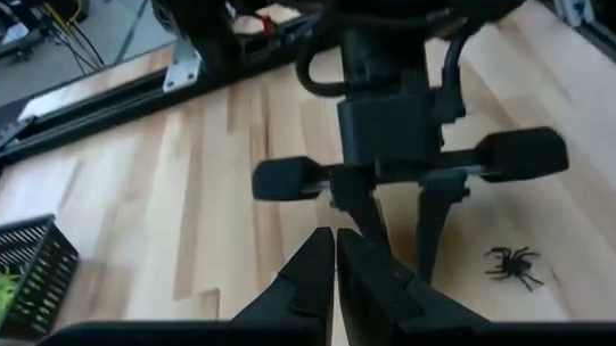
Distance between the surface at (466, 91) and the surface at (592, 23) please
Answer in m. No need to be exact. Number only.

0.14

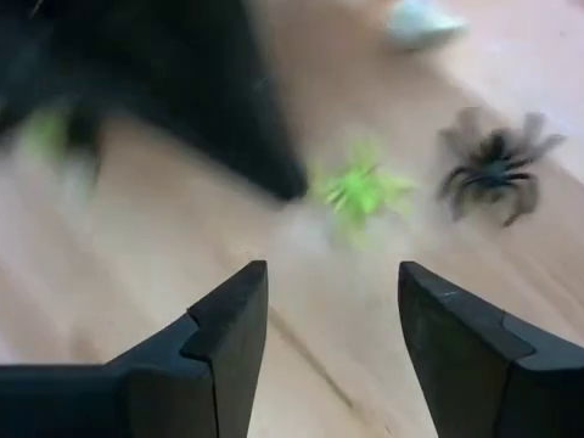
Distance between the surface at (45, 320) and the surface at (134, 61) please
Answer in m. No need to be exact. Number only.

0.14

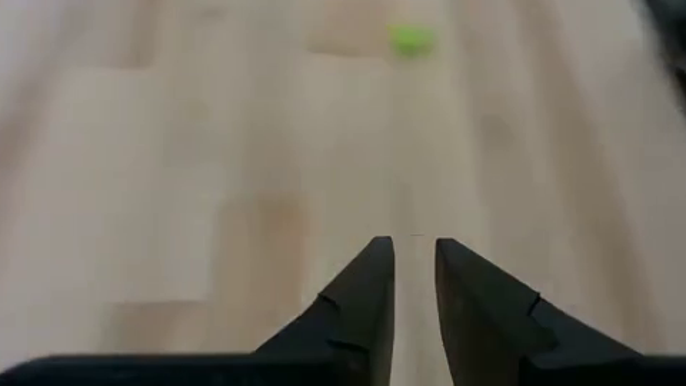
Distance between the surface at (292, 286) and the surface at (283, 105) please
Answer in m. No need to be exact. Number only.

0.10

